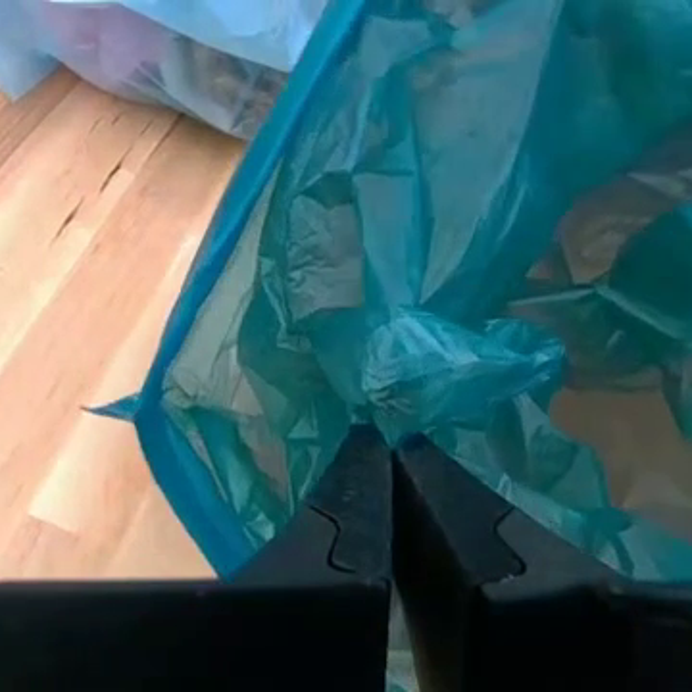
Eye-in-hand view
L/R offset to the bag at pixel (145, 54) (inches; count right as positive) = -4.7
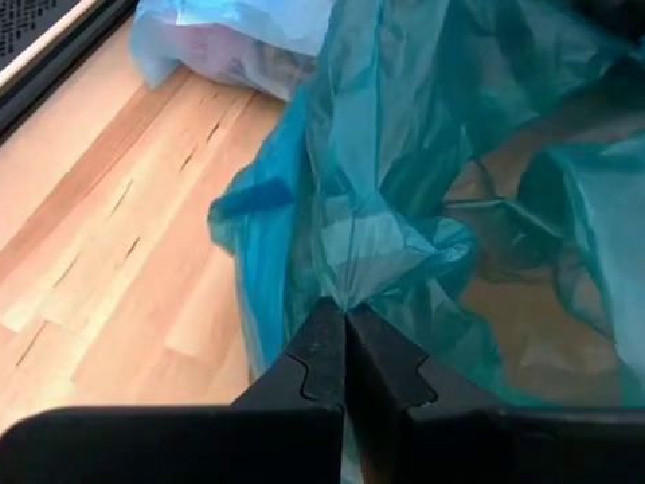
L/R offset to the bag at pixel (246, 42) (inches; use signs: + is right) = -2.5
